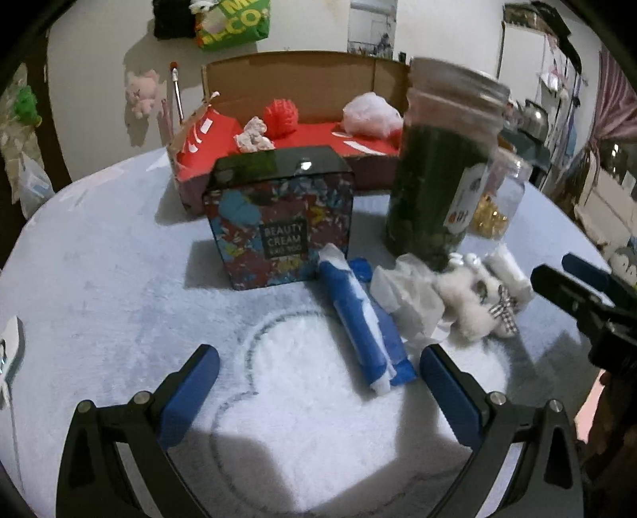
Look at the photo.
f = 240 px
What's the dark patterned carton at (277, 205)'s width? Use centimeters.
6.6
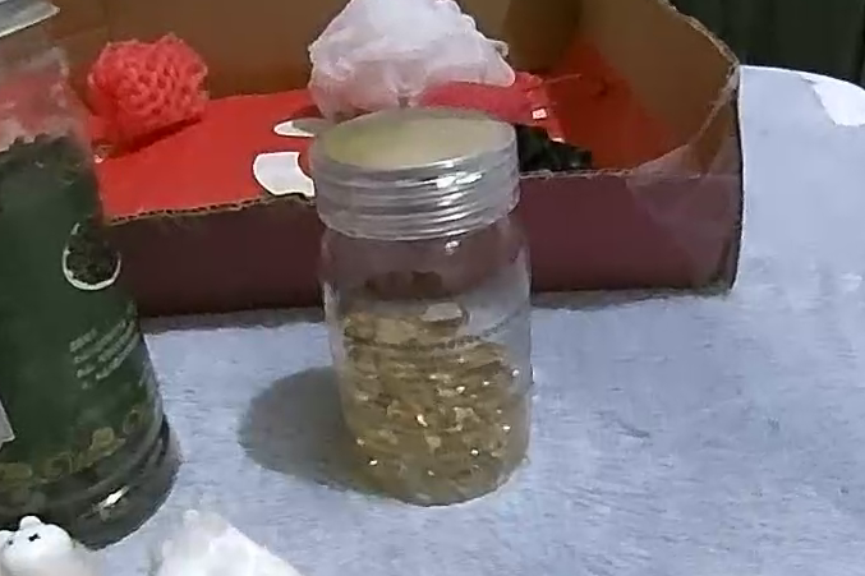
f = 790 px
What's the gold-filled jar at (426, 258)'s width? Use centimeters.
4.1
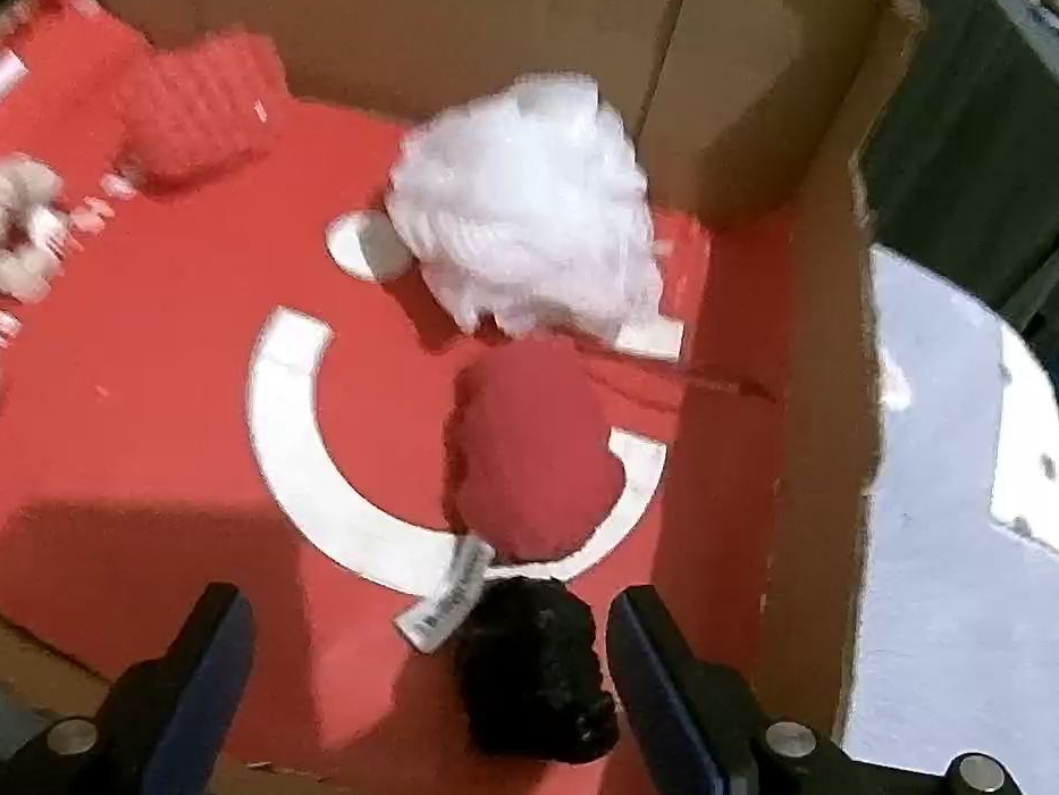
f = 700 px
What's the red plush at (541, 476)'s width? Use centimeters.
4.3
